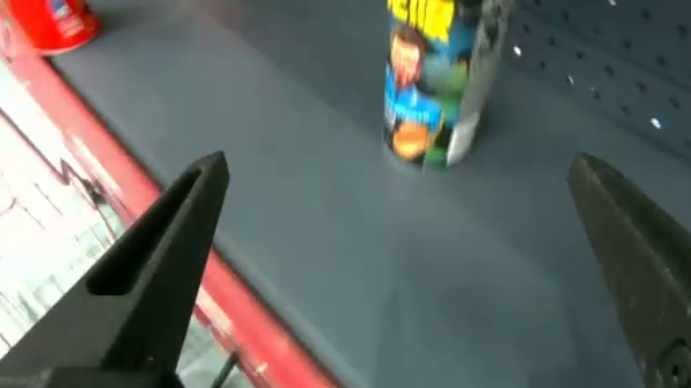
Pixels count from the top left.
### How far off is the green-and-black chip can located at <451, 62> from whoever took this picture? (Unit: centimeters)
Around 23.9 cm

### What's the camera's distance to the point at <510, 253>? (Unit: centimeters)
Around 28.7 cm

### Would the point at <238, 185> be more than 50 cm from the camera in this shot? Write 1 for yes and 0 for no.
0

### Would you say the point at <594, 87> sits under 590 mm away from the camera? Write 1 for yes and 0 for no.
1

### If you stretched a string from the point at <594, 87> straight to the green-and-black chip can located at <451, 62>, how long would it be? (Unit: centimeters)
Around 17.8 cm

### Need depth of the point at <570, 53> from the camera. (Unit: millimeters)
Around 346 mm

